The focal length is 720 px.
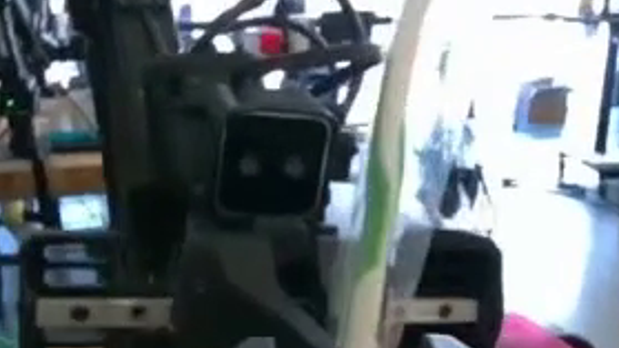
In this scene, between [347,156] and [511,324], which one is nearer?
[347,156]

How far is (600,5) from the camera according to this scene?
4.11m

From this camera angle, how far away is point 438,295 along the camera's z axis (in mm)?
286

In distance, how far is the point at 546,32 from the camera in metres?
4.42

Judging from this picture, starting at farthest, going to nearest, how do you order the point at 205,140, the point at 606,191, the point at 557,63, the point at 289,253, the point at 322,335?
1. the point at 557,63
2. the point at 606,191
3. the point at 205,140
4. the point at 289,253
5. the point at 322,335

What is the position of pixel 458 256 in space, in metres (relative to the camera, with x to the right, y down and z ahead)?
(0.060, 0.033, 0.289)

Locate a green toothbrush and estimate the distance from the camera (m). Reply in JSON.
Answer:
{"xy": [369, 260], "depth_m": 0.172}

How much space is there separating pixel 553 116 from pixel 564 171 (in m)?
0.49

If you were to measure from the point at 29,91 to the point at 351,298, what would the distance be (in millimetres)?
1556

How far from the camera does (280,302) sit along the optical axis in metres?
0.22

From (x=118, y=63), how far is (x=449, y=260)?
0.26 metres

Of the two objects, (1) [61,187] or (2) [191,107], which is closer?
(2) [191,107]

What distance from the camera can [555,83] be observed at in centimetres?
448.4

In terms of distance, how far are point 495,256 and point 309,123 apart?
92 millimetres

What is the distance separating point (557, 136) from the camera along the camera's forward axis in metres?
4.55

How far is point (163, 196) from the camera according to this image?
349 millimetres

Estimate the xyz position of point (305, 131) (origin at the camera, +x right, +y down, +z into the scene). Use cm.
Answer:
(-0.2, -1.6, 28.0)

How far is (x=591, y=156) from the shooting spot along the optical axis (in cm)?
410.8
